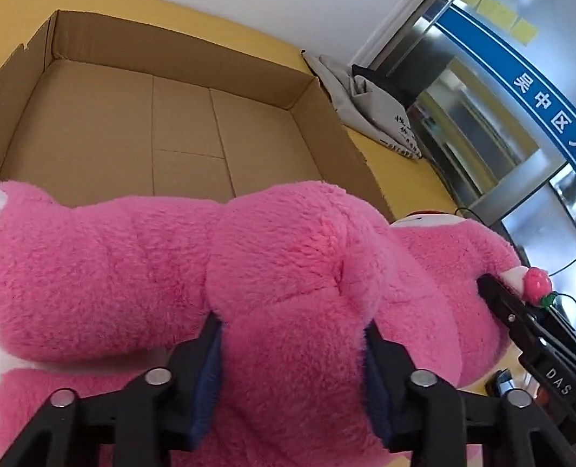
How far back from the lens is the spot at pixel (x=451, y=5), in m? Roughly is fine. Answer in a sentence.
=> Its depth is about 0.83 metres.
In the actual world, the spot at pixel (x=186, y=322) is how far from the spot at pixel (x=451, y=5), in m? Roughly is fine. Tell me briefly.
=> About 1.22 metres apart.
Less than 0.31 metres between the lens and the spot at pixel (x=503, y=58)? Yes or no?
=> no
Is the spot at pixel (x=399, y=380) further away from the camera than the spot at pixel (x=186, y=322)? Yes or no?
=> no
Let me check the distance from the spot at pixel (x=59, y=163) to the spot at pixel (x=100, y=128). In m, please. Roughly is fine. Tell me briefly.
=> Straight line: 0.08 metres.
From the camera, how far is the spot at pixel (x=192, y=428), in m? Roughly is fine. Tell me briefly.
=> 0.07 metres from the camera.
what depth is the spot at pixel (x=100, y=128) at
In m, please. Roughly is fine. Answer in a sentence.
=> The camera is 0.33 metres from the spot at pixel (x=100, y=128).
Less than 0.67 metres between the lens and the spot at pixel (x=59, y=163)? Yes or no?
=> yes
